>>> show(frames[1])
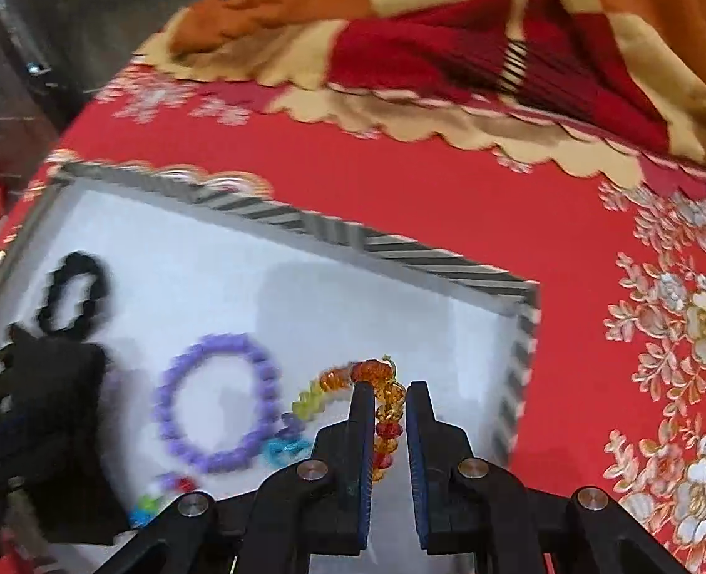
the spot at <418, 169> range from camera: 22.9 cm
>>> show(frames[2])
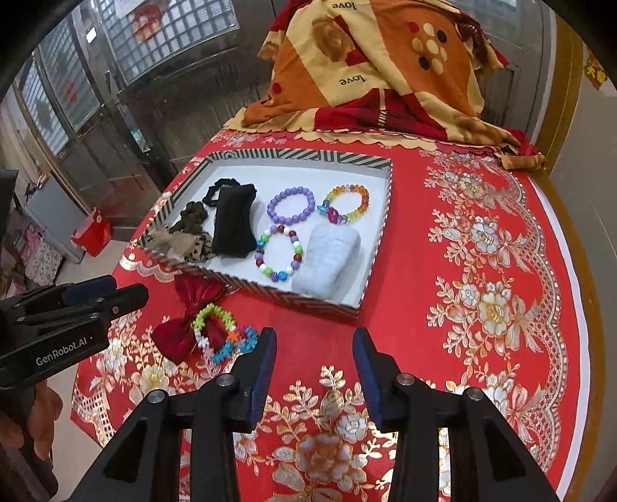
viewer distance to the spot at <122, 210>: 145.7 cm
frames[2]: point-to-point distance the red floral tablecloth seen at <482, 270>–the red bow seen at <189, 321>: 34.0 cm
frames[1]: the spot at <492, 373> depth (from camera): 16.6 cm
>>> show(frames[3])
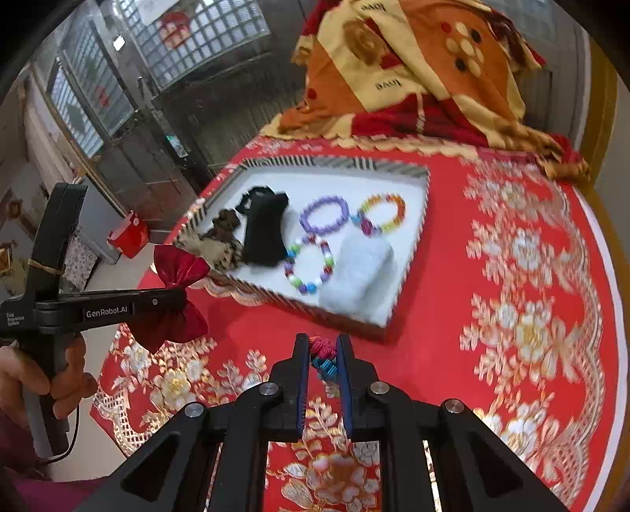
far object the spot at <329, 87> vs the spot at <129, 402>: the spot at <329, 87>
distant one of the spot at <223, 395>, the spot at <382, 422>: the spot at <223, 395>
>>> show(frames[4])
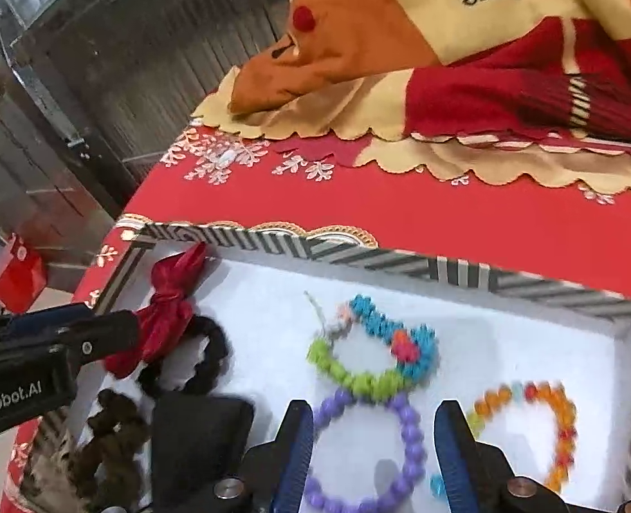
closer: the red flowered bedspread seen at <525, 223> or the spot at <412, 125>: the red flowered bedspread seen at <525, 223>
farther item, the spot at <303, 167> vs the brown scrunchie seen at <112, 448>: the spot at <303, 167>
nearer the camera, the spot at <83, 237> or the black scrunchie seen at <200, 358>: the black scrunchie seen at <200, 358>
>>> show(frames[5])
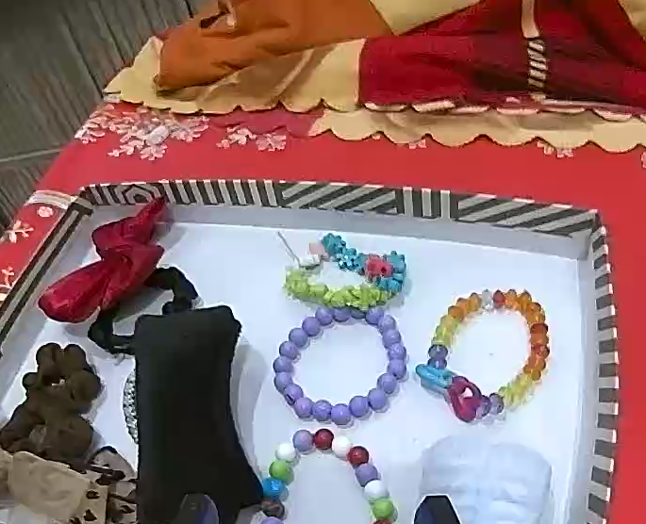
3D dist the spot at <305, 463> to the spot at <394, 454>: 4.1 cm
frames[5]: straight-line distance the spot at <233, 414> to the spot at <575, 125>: 31.2 cm
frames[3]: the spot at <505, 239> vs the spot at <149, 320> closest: the spot at <149, 320>
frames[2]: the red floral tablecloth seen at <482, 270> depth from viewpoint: 23.2 cm
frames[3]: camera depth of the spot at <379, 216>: 29.1 cm
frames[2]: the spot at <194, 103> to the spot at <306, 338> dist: 98.0 cm
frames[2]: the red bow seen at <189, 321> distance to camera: 22.8 cm
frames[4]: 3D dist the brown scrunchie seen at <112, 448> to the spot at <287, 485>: 17.1 cm
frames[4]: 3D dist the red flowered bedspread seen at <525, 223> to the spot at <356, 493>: 18.5 cm
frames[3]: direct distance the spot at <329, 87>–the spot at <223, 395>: 60.4 cm
